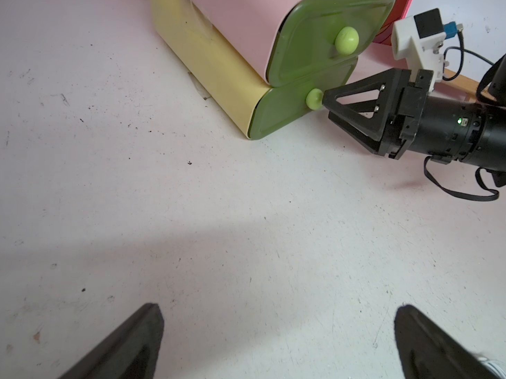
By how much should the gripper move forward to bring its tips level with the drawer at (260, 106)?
17.9 cm
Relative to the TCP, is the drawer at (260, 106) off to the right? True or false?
false
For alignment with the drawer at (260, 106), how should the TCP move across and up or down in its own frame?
2.3 cm to the left / 4.9 cm up
